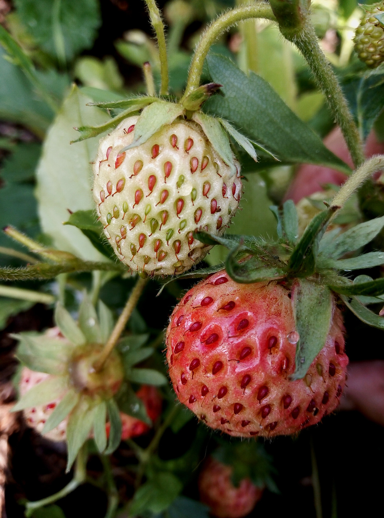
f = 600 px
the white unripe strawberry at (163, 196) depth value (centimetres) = 8.0
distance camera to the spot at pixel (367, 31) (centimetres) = 9.1
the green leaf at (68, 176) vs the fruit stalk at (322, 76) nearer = fruit stalk
